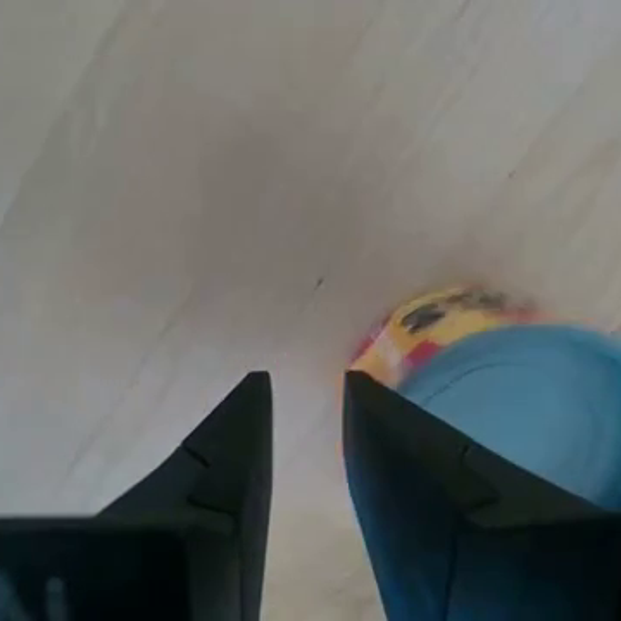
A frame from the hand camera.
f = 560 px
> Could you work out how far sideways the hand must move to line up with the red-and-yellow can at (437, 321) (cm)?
3 centimeters right, roughly.
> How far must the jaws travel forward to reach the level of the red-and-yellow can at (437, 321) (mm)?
24 millimeters in the pointing direction.
